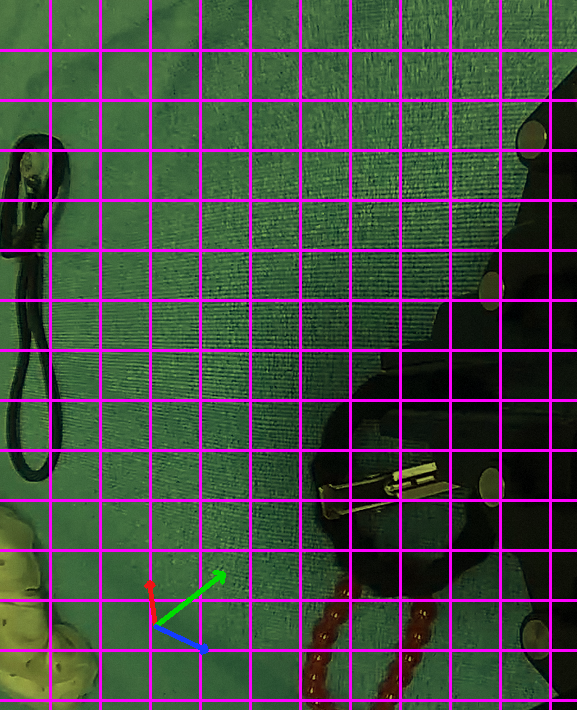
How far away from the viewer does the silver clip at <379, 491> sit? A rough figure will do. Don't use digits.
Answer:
One hundred twenty-one millimetres
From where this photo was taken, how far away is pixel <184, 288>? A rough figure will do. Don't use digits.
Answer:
One hundred fifty millimetres
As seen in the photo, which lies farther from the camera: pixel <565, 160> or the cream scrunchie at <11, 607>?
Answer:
The cream scrunchie at <11, 607>
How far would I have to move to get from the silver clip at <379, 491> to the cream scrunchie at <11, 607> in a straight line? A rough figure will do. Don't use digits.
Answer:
One hundred ninety-four millimetres
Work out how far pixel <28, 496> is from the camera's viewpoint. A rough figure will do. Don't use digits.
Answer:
Two hundred six millimetres
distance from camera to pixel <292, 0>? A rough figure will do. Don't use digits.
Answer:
One hundred nineteen millimetres
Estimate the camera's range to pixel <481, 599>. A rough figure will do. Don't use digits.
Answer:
One hundred eleven millimetres
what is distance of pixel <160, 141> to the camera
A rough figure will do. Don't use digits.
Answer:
One hundred forty-nine millimetres
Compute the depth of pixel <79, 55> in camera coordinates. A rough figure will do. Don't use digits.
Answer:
One hundred sixty-one millimetres
